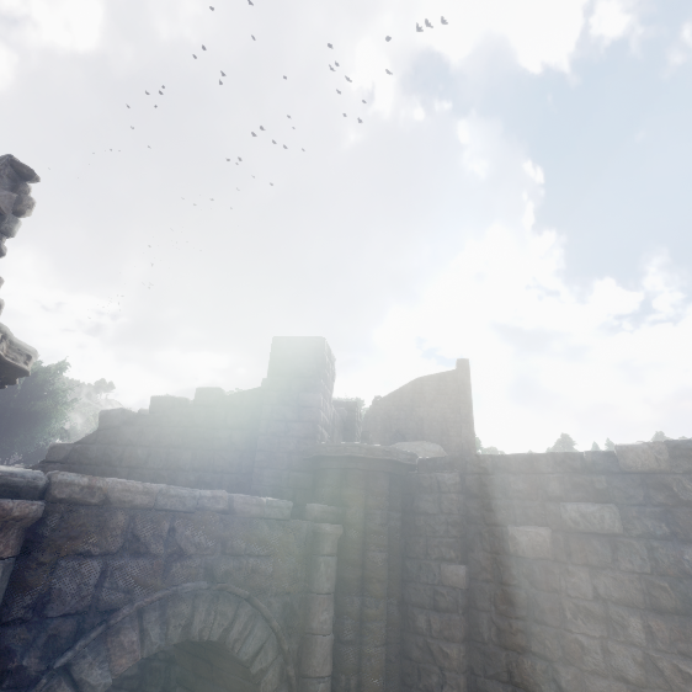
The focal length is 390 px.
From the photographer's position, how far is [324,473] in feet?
26.0

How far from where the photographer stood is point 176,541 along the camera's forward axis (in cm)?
481

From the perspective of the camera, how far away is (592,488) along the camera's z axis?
20.0 ft

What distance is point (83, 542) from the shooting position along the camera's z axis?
13.2ft

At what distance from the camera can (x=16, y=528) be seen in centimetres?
349

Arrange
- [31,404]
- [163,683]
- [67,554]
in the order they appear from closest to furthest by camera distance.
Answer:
[67,554] → [163,683] → [31,404]

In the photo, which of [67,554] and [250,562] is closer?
[67,554]

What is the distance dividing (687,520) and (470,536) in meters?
3.04

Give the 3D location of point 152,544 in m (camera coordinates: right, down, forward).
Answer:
(-2.23, 2.28, 4.58)

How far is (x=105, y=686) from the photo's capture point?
3981 mm

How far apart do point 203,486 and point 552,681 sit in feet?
22.3

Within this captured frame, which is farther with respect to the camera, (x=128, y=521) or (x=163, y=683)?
(x=163, y=683)

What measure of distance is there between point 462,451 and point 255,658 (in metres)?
37.1

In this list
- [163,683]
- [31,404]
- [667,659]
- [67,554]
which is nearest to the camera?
[67,554]

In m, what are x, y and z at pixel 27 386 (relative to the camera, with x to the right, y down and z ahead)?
(-26.88, 3.41, 32.91)

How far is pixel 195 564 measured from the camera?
494 centimetres

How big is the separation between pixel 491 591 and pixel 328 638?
2.68 metres

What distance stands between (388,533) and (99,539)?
4.79 meters

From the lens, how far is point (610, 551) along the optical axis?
572 cm

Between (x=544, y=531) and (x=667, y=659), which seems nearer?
(x=667, y=659)

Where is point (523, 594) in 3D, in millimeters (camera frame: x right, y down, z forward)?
(2707, 3785, 6235)

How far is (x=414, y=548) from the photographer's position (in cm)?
731

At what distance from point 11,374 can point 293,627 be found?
16.5ft
